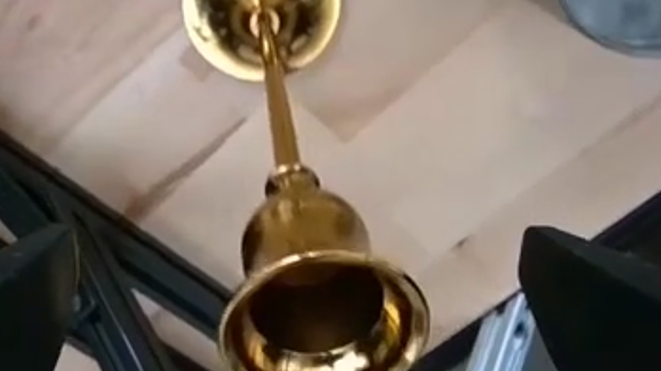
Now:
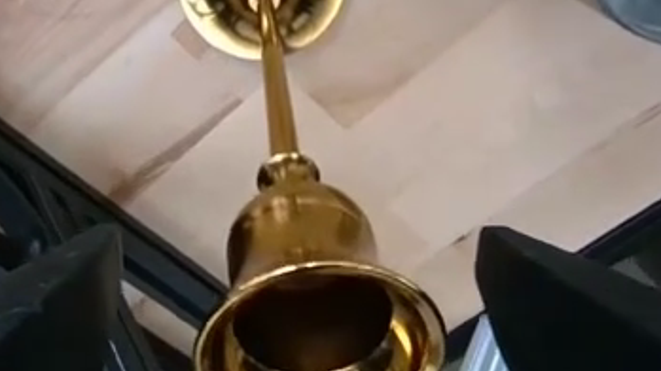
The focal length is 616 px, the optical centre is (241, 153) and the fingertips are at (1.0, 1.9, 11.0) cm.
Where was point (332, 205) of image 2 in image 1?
[331, 206]
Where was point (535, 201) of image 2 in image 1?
[529, 204]
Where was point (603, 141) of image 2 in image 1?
[589, 145]
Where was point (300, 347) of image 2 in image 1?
[306, 329]
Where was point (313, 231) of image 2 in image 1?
[314, 228]
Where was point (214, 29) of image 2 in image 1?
[218, 53]
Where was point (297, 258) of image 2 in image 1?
[301, 249]
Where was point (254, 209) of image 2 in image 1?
[263, 213]
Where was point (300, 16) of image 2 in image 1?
[298, 38]
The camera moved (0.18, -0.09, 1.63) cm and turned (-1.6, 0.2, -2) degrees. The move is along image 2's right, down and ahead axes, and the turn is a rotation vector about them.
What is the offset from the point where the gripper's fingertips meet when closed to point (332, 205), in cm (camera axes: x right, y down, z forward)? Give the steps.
In image 1: (331, 206)
Lens distortion: small
Corrected for the turn = (331, 206) rotated by (1.6, -0.2, 2) degrees = (327, 192)
Parallax in y = 192 - 205 = -13 px
Pixels from centre = 192 - 153 = 39 px
Depth = (focal length * move down - pixels from centre * move ahead) / parallax = (616 * (-0.09) - 39 * 1.63) / (-13) = (-55.44 - 63.57) / (-13) = -119.01 / (-13) = 9.2 cm
Right of the camera = (x - centre x) * depth / focal length = (332 - 241) * 9.2 / 616 = 1.4 cm
Down from the camera = (y - centre y) * depth / focal length = (205 - 153) * 9.2 / 616 = 0.8 cm
From the fingertips = (right, down, depth) - fingertips = (1.4, 0.8, 9.2) - (1.0, 1.9, 11.0) = (0.4, -1.1, -1.8) cm
Between the fingers? maybe
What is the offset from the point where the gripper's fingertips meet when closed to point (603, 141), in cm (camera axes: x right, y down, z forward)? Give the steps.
In image 1: (589, 145)
Lens distortion: small
Corrected for the turn = (589, 145) rotated by (1.6, -0.2, 2) degrees = (587, 140)
Parallax in x = 587 - 603 = -16 px
Pixels from centre = 587 - 241 = 346 px
Depth = (focal length * move right - pixels from centre * move ahead) / parallax = (616 * 0.18 - 346 * 1.63) / (-16) = (110.88 - 563.98) / (-16) = -453.1 / (-16) = 28.3 cm
Right of the camera ≈ 16.8 cm
Down from the camera ≈ -0.6 cm
From the fingertips = (right, down, depth) - fingertips = (16.8, -0.6, 28.3) - (1.0, 1.9, 11.0) = (15.8, -2.5, 17.3) cm
Between the fingers? no
